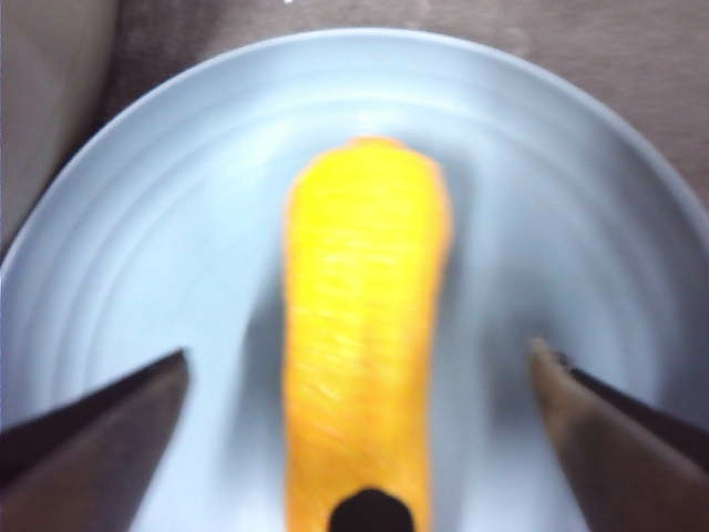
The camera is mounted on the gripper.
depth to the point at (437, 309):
15 cm
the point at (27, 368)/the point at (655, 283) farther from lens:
The point at (27, 368)
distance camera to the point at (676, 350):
13 cm
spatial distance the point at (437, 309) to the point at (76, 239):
11 cm
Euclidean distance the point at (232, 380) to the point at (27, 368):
6 cm
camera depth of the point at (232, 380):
15 cm
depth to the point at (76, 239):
15 cm
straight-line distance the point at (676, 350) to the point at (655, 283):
2 cm
